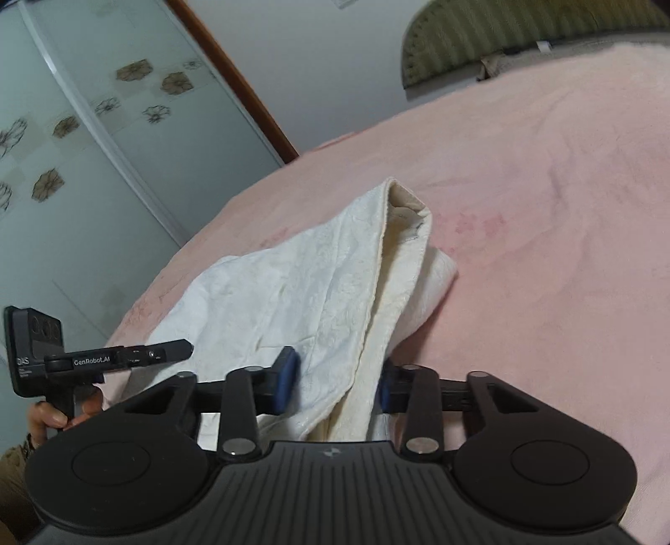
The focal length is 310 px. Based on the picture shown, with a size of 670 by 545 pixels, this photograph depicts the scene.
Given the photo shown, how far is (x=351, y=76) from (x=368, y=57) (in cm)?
13.4

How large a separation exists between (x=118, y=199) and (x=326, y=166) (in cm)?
84.3

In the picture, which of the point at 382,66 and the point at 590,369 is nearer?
the point at 590,369

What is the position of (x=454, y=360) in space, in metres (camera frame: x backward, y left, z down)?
(-0.141, -0.059, 0.038)

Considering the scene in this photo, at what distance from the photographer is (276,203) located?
1.845ft

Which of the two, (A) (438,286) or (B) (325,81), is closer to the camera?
(A) (438,286)

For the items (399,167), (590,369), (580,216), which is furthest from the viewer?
(399,167)

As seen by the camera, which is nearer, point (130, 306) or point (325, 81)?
point (130, 306)

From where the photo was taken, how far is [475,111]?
0.38 meters

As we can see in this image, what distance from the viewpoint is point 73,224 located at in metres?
0.77

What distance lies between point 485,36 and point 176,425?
4.690ft

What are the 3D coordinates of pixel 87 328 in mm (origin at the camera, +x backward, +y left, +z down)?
(-765, 778, 146)

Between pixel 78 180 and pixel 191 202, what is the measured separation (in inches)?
20.05

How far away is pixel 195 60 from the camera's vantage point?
125.0cm

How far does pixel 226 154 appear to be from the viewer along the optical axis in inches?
53.98

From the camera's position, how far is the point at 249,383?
3.42 inches

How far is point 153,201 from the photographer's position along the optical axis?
1.03 meters

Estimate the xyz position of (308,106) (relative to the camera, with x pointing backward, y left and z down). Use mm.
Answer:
(-1440, 124, -902)

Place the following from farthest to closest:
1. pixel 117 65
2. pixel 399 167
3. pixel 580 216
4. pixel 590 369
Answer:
1. pixel 117 65
2. pixel 399 167
3. pixel 580 216
4. pixel 590 369

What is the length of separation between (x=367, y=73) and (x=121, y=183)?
1.15 meters

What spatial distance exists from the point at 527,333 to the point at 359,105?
150.4 cm

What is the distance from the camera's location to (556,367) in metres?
0.11

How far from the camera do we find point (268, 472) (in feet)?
0.17
